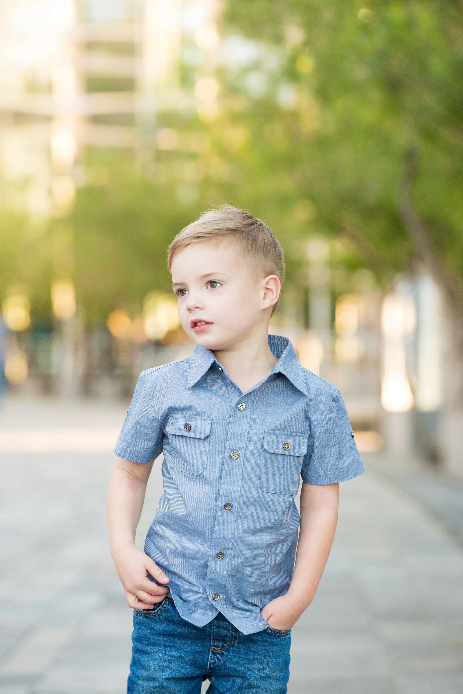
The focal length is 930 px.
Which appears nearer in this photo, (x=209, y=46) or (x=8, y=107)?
(x=209, y=46)

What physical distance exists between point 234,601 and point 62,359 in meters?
30.7

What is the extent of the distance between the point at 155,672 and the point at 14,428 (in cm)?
1404

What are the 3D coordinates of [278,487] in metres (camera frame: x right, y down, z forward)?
(0.10, 0.31, 2.09)

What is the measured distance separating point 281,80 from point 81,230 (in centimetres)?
1173

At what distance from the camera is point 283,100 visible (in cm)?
1364

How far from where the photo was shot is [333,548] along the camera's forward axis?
640 cm

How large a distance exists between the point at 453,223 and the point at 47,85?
34064mm

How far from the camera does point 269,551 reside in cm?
210

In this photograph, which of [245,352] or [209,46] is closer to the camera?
[245,352]

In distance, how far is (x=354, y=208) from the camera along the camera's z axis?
43.2 feet

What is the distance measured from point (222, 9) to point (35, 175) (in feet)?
72.4

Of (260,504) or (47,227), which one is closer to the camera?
(260,504)

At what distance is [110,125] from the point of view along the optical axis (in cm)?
4343

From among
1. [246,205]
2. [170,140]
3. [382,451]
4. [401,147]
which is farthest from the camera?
[170,140]

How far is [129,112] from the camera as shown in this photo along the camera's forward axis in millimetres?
43115

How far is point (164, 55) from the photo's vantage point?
39.0m

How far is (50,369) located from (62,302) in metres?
9.18

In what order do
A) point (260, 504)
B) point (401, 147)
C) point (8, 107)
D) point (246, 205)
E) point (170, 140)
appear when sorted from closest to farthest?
point (260, 504)
point (401, 147)
point (246, 205)
point (170, 140)
point (8, 107)

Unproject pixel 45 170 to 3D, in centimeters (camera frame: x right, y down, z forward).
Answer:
(-664, -630, 3330)

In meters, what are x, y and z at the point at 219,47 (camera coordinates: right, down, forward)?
(-0.22, -5.35, 16.65)

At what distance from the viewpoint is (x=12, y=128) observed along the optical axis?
43.4 m

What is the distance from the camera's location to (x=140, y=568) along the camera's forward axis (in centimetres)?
208
